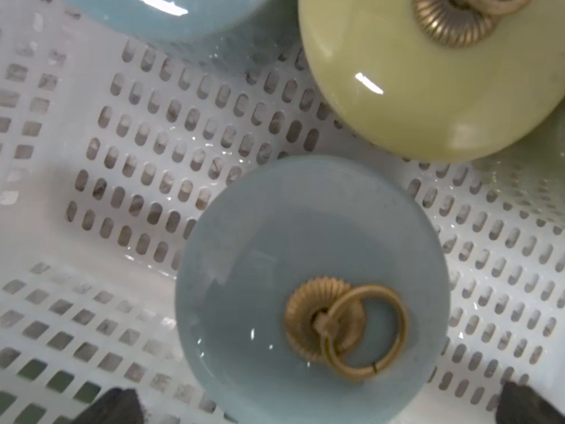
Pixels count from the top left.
Of the two, the point at 502,219 and the point at 384,120, which is closest to the camera?
a: the point at 384,120
b: the point at 502,219
a
What's the camera depth reading for the point at 112,149?
a: 40.9 centimetres
b: 84.4 centimetres
c: 19.8 centimetres
d: 174.2 centimetres
c
Where along the depth axis is the point at 212,404, counting from the camera?
a: 34.6 centimetres
b: 7.7 centimetres
c: 16.3 centimetres
d: 3.6 centimetres
c
If I'm looking through this camera, how far away is the point at 471,64?
a: 4.0 centimetres
b: 6.0 centimetres
c: 8.8 centimetres
c
What is the depth value of the point at 101,327?
a: 9.5 centimetres
b: 17.4 centimetres
b
If I'm looking through this camera, how far away is the point at 329,12?
a: 2.9 centimetres
b: 6.2 centimetres
c: 9.1 centimetres
d: 4.2 centimetres
c
